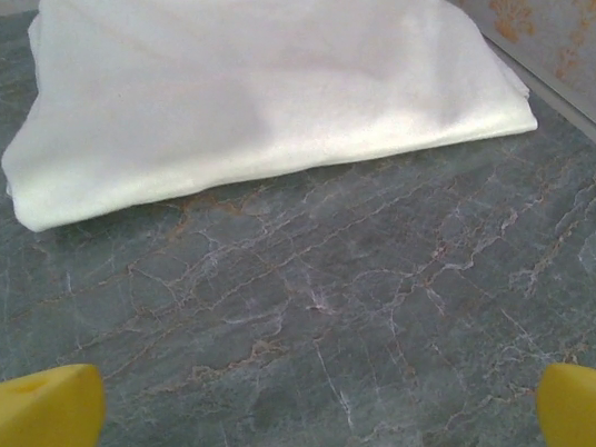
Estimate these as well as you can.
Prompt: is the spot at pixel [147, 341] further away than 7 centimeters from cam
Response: yes

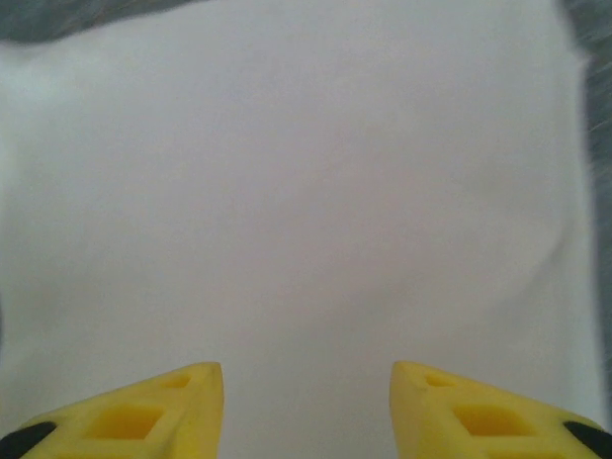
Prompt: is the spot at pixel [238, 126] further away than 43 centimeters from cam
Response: no

